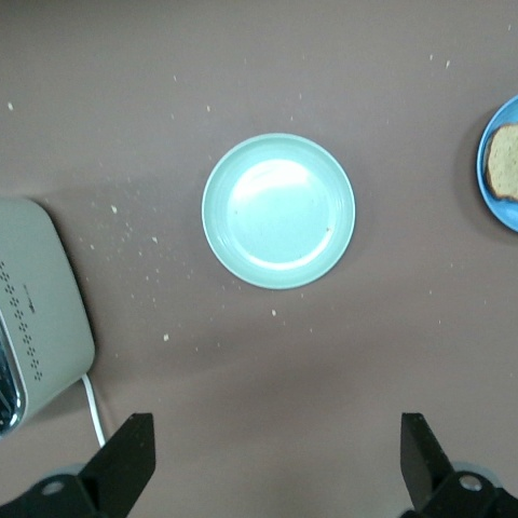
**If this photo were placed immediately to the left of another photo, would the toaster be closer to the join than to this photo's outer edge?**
no

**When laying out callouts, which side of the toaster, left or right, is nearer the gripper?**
right

